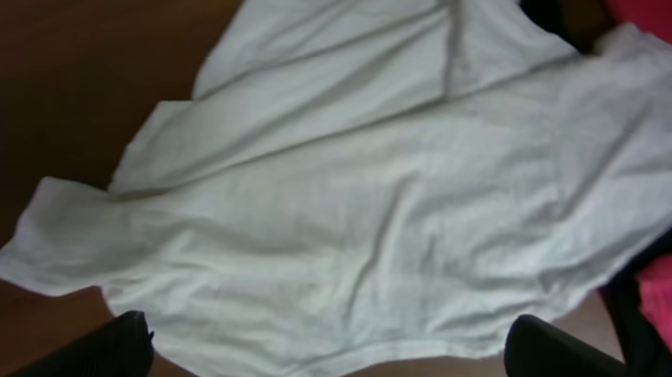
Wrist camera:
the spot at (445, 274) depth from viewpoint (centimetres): 36.4
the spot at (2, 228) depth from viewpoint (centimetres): 40.8
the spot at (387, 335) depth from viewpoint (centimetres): 35.5
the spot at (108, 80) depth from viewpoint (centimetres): 43.7
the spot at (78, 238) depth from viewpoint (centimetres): 39.8
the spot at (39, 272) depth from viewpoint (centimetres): 39.4
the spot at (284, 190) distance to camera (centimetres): 39.2
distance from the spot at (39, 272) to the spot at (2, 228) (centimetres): 7.0
